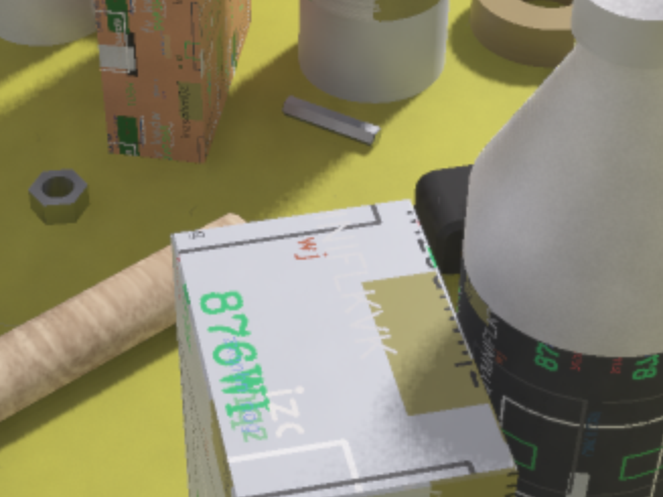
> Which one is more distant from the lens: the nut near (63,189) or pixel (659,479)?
The nut near (63,189) is further.
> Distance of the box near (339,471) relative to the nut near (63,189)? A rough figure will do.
Around 299 mm, point to point.
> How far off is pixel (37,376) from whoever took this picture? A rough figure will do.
It's about 547 mm away.
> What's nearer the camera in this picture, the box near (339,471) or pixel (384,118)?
The box near (339,471) is the nearer one.
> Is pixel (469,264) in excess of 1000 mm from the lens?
no
